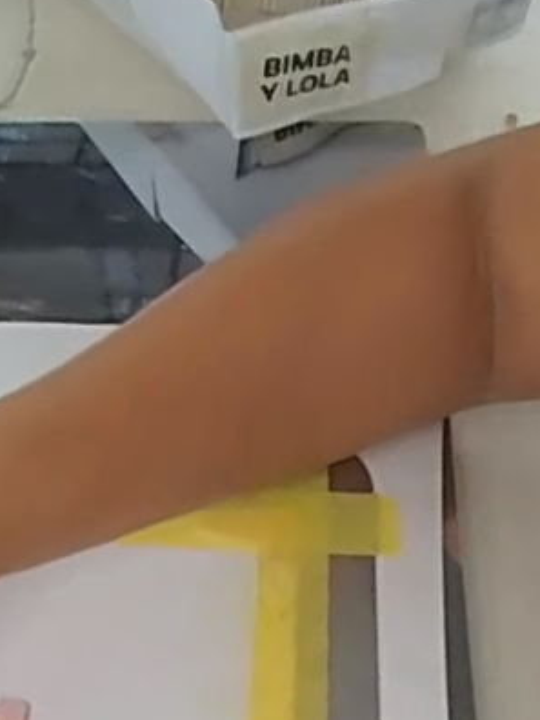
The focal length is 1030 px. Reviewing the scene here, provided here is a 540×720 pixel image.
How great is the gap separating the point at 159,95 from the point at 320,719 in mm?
408

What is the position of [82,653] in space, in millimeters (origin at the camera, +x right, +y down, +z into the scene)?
(-61, 96, 333)

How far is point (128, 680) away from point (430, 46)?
0.287 metres

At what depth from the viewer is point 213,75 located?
43.7 cm

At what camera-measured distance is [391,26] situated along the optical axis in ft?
1.376

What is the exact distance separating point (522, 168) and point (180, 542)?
16.9 centimetres

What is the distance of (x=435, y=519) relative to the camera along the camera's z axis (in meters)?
0.369

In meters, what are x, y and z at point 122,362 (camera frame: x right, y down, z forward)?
(-0.041, 0.001, 0.288)

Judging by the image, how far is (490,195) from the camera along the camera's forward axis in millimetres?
324

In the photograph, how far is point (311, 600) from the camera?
0.342 metres

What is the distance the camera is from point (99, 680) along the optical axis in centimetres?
32.8

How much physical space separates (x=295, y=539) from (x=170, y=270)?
0.157 metres

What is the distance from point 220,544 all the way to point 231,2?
26.6 cm

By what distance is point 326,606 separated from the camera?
0.341 metres

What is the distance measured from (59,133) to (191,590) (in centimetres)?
24.8

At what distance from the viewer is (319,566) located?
34.9cm

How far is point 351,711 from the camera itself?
1.061 feet

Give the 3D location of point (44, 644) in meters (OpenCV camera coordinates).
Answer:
(-0.074, 0.094, 0.336)
